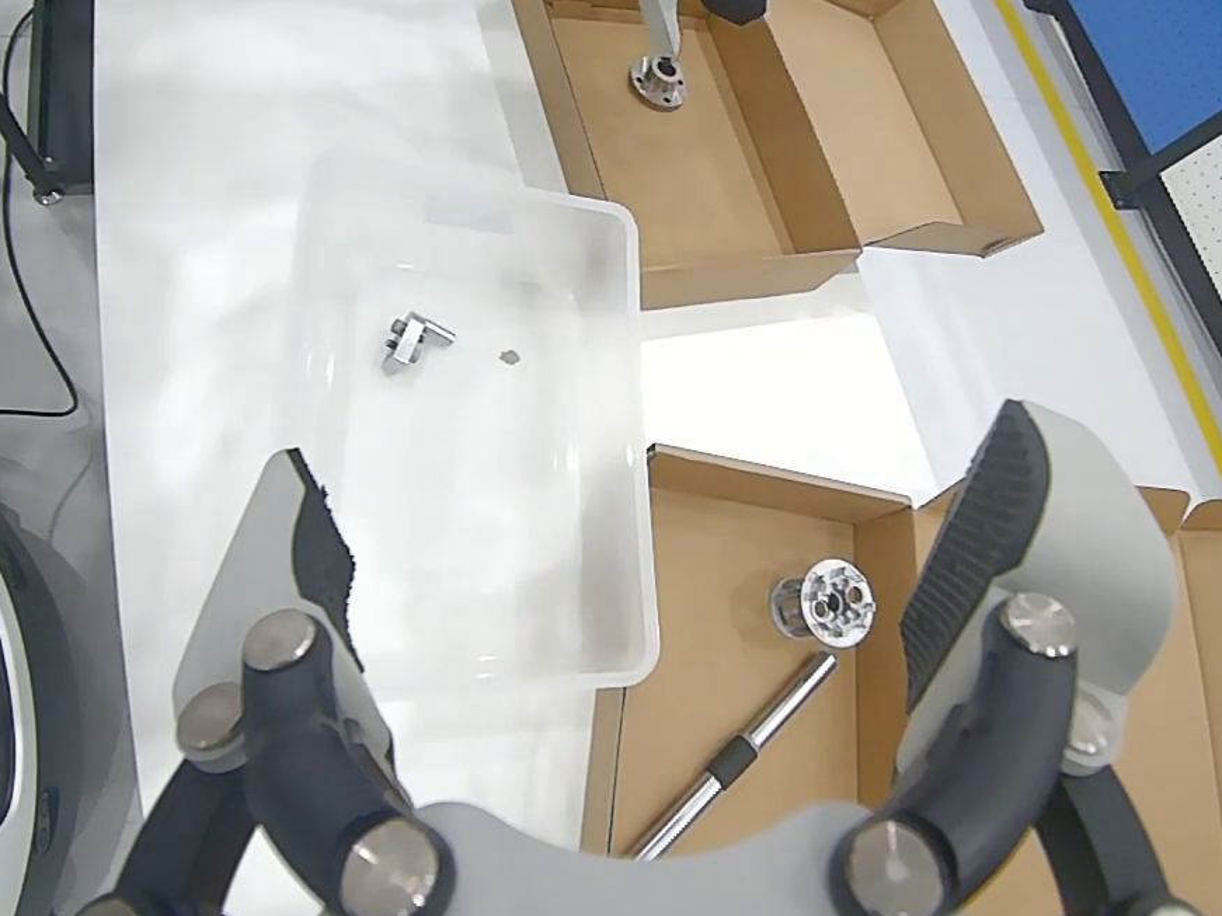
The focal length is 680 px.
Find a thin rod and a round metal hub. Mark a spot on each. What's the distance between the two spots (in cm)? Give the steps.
Thin rod: pixel (737, 749), depth ≈ 43.4 cm
Round metal hub: pixel (821, 608), depth ≈ 44.7 cm
Gap across the image ≈ 10.3 cm
Depth gap = 44.7 - 43.4 = 1.3 cm
Total distance = √(gap across the image² + depth gap²) = √(10.3² + 1.3²) = 10.4 cm
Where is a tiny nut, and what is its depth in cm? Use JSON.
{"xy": [511, 357], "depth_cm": 48.2}
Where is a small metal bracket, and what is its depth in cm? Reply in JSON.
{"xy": [414, 337], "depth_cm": 44.5}
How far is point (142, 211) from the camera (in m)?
0.415
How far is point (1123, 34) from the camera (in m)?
1.892
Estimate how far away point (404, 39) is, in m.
0.545
